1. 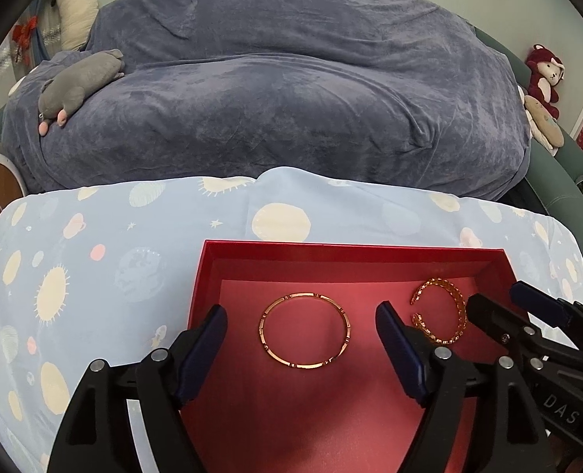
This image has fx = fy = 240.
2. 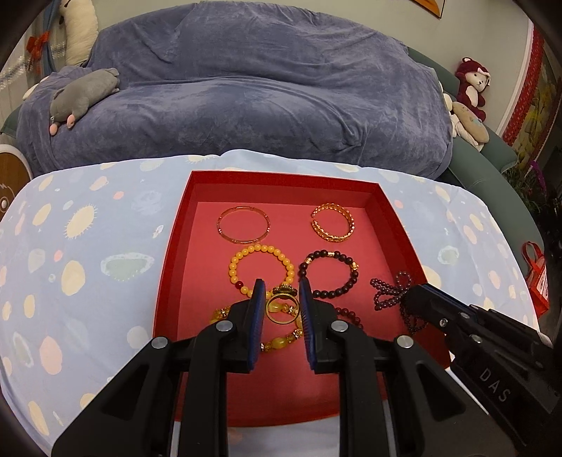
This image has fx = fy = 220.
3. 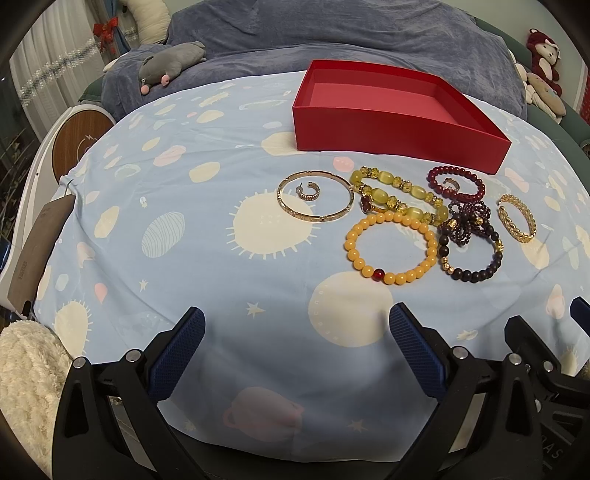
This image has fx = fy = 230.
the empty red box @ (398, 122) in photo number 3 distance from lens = 17.0 cm
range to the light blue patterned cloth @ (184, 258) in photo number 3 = 15.7 cm
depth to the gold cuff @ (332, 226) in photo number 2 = 26.9 cm
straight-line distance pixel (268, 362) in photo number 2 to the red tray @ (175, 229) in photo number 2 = 14.4 cm
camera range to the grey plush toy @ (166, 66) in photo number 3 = 71.7 cm
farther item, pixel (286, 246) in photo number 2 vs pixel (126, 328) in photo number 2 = pixel (286, 246) in photo number 2
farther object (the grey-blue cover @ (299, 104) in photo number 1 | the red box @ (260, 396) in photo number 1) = the grey-blue cover
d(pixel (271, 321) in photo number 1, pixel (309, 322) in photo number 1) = 2.6 cm
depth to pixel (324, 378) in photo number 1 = 13.5 cm
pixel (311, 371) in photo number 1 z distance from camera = 13.7 cm
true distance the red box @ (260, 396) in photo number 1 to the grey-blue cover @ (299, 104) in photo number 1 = 60.7 cm
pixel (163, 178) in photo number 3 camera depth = 21.9 cm
